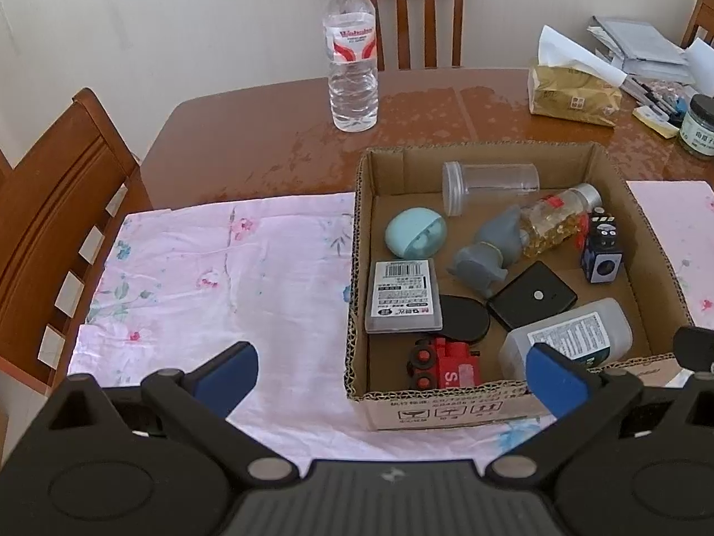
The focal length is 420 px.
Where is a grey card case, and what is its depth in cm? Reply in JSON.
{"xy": [404, 295], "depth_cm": 31.1}
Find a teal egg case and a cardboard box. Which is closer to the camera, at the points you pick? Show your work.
Teal egg case: pixel (415, 234), depth ~ 36.2 cm
Cardboard box: pixel (660, 258), depth ~ 28.9 cm
Comparison: 28.9 < 36.2
Answer: cardboard box
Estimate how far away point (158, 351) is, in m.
0.331
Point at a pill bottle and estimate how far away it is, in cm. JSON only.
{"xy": [559, 219], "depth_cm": 34.9}
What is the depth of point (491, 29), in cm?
118.6
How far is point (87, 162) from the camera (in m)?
0.460
